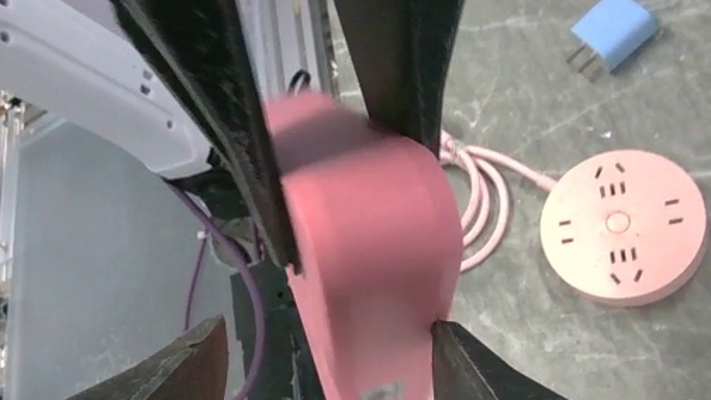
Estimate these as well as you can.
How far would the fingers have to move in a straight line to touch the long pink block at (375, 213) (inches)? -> 1.7 in.
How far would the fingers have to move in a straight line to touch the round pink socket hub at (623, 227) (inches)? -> 12.0 in.
